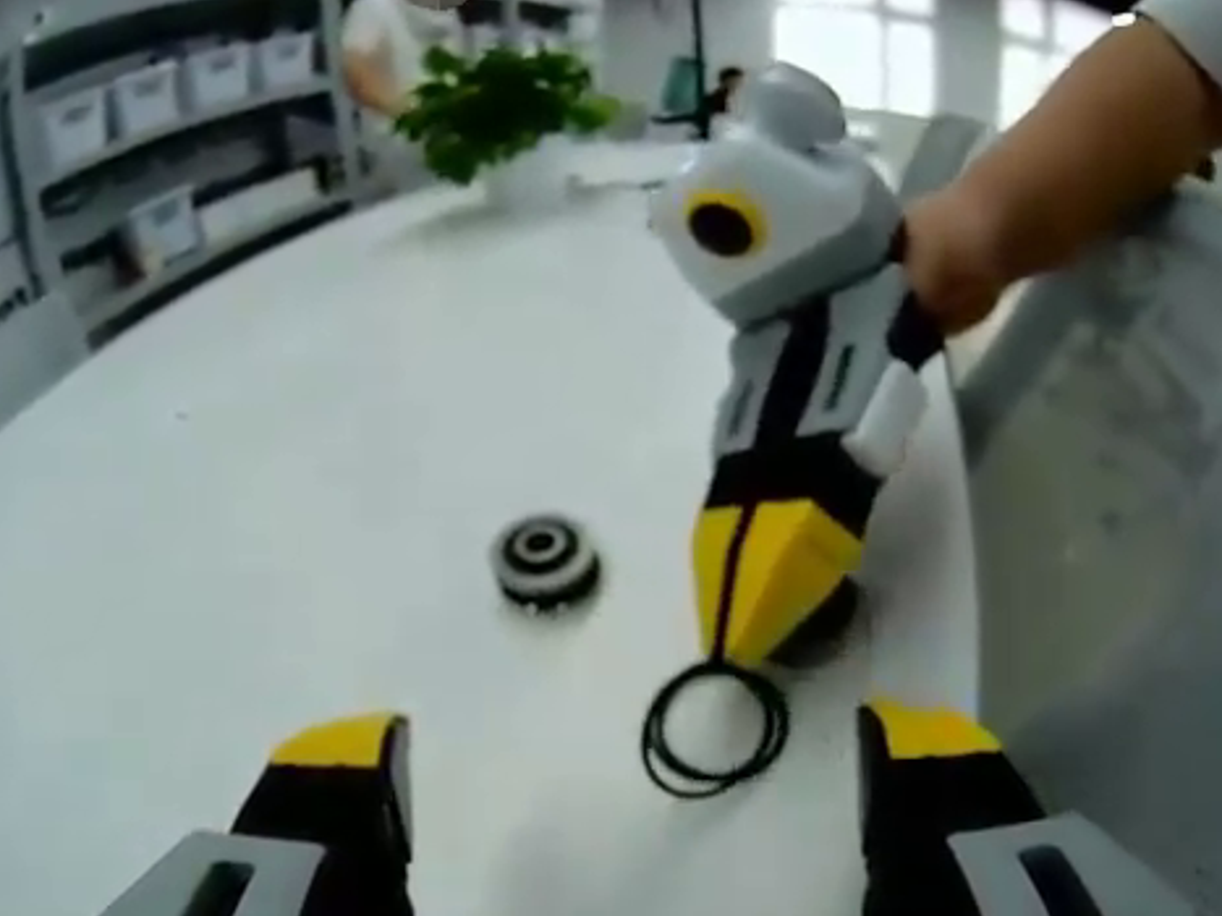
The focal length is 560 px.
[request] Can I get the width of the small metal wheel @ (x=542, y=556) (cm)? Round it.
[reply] 4 cm
